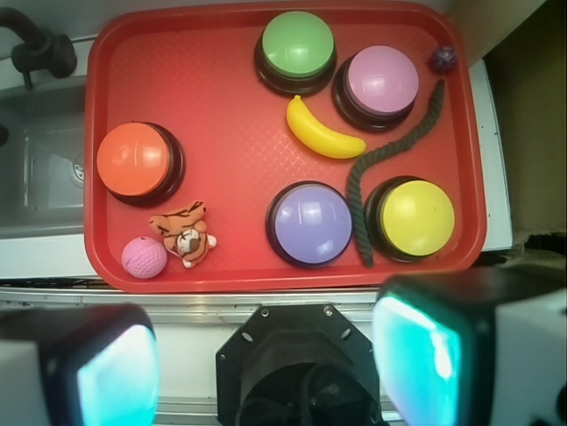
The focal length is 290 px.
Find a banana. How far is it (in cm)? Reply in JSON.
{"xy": [321, 132], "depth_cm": 28.3}
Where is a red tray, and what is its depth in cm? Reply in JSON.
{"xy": [222, 89], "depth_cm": 30.6}
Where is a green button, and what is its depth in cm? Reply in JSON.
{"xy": [296, 43], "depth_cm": 27.3}
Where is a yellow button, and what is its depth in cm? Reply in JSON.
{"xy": [415, 216], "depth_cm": 26.8}
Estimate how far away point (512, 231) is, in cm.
29.8
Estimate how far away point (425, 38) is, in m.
0.31
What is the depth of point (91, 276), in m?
0.29
